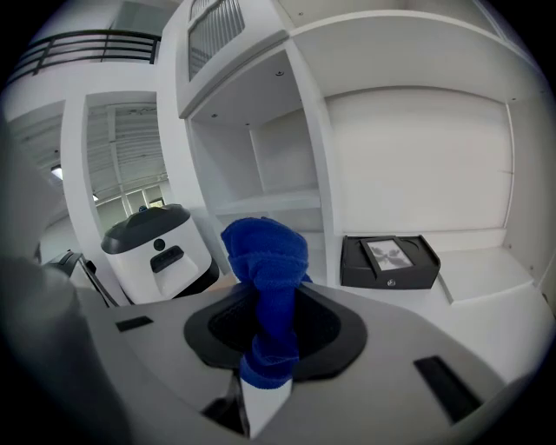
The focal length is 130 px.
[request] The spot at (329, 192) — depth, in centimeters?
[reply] About 16.5 centimeters.
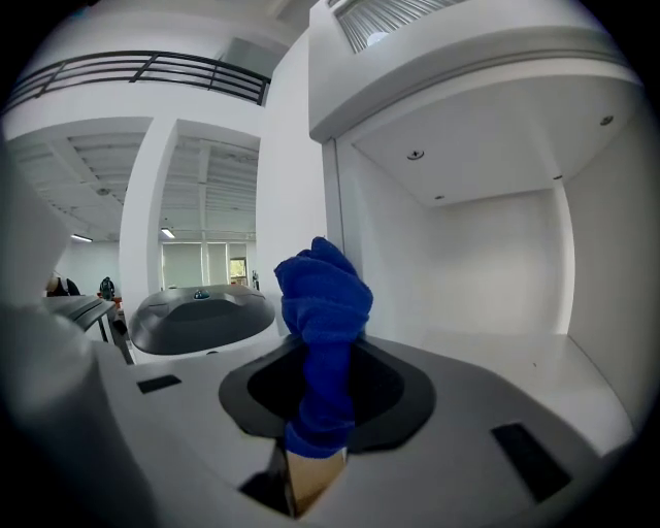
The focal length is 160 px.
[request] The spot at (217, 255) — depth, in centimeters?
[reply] About 484.2 centimeters.
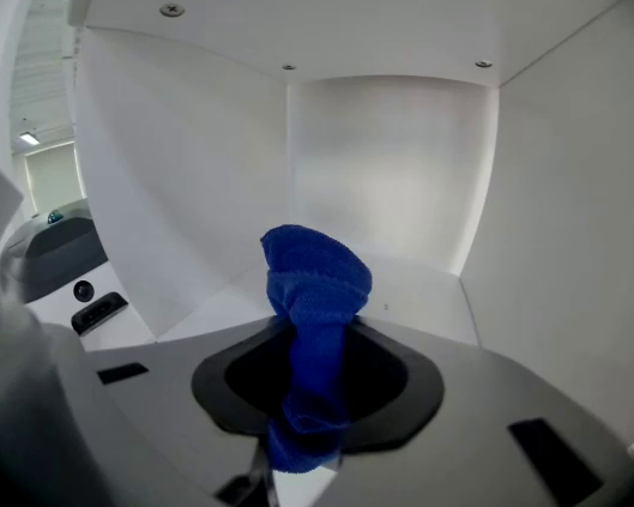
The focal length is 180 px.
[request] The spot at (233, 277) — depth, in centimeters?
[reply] About 20.1 centimeters.
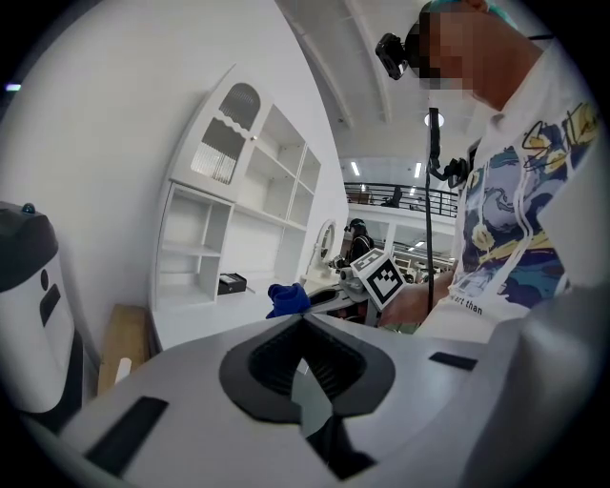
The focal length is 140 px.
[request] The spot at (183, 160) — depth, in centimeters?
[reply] About 37.4 centimeters.
